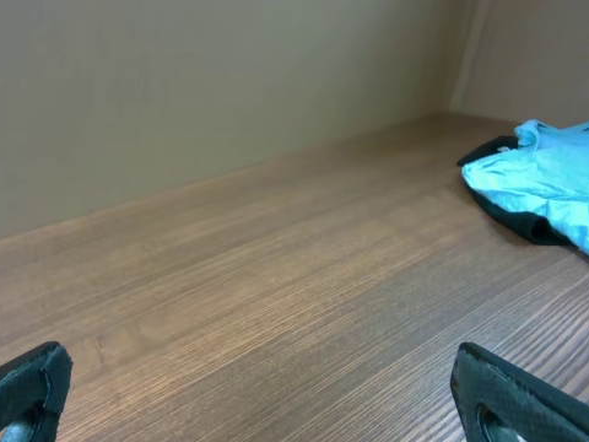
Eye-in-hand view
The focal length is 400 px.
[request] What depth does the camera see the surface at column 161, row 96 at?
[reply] About 57.6 centimeters from the camera.
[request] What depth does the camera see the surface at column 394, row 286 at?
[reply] About 41.2 centimeters from the camera.
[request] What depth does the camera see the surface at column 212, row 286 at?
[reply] About 41.4 centimeters from the camera.
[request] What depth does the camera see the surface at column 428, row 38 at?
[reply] About 89.3 centimeters from the camera.
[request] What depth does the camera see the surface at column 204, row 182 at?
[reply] About 66.8 centimeters from the camera.
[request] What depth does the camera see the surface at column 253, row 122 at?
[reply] About 69.5 centimeters from the camera.
